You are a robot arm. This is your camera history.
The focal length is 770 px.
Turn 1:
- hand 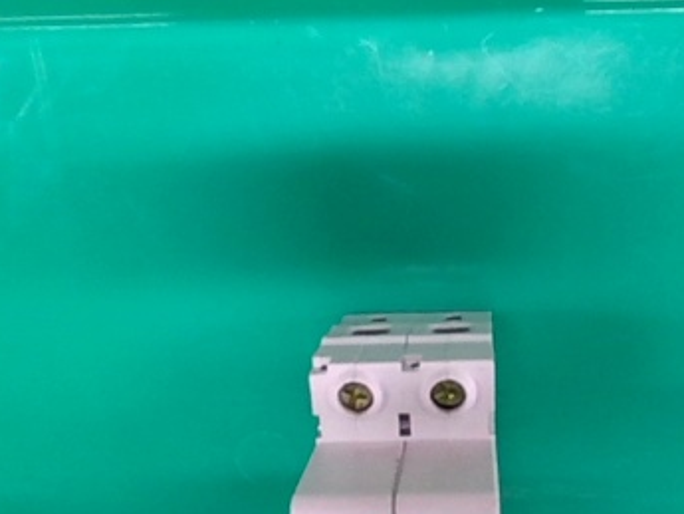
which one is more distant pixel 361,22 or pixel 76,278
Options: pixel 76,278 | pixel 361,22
pixel 76,278
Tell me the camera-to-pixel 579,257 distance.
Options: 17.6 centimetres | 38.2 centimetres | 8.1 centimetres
17.6 centimetres
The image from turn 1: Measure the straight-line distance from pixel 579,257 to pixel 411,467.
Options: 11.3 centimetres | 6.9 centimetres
6.9 centimetres
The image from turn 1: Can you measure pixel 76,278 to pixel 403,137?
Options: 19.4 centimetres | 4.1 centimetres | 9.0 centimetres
9.0 centimetres
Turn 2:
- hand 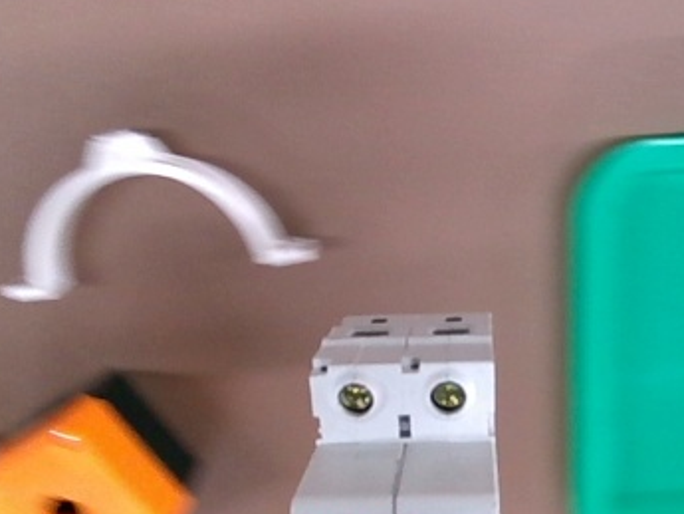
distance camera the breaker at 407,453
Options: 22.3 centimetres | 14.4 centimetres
14.4 centimetres
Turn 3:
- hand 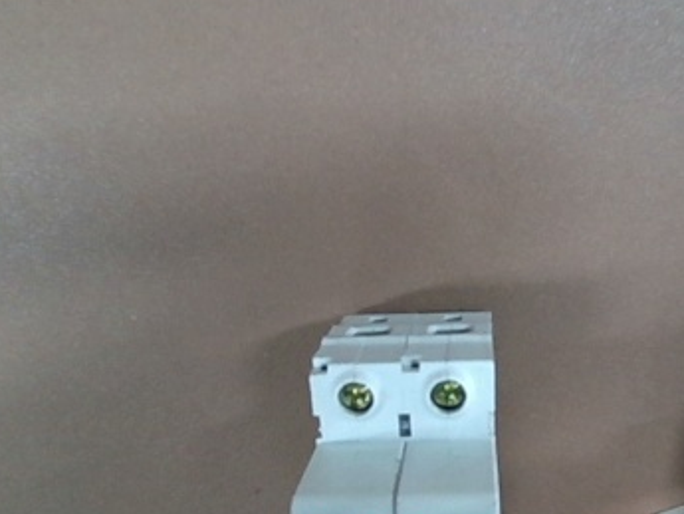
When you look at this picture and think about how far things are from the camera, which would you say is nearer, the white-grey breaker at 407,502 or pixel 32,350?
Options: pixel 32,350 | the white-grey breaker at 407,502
the white-grey breaker at 407,502
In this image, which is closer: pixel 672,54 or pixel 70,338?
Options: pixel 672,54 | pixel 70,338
pixel 672,54
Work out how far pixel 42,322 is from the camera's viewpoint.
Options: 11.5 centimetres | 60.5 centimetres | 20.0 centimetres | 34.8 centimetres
20.0 centimetres
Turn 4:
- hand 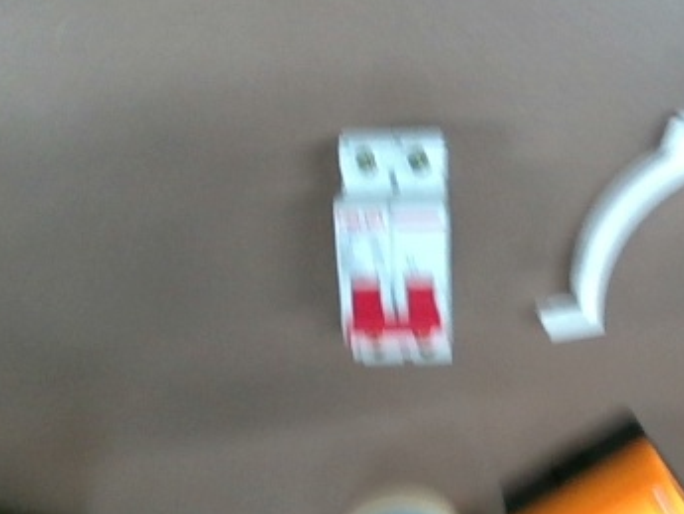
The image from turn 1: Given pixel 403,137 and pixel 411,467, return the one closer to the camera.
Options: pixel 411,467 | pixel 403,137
pixel 411,467
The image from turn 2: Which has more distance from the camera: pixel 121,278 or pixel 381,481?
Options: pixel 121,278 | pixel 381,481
pixel 121,278
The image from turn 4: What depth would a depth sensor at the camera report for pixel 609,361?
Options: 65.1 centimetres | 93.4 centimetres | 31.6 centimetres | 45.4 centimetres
31.6 centimetres
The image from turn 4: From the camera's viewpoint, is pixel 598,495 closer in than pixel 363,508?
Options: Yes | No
Yes
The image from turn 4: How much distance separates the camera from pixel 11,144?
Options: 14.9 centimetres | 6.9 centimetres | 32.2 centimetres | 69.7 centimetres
32.2 centimetres
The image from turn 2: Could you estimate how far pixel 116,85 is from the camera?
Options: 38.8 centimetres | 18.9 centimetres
38.8 centimetres
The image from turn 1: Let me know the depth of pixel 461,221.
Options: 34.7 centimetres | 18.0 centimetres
18.0 centimetres
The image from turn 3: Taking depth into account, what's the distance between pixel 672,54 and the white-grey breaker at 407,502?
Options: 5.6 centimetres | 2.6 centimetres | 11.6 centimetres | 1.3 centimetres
11.6 centimetres
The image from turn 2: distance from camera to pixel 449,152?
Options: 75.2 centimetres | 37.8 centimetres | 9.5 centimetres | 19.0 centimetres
37.8 centimetres
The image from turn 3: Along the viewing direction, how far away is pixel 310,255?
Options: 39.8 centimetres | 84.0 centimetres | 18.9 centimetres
18.9 centimetres
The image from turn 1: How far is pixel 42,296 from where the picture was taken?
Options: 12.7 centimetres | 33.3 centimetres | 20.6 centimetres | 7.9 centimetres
20.6 centimetres
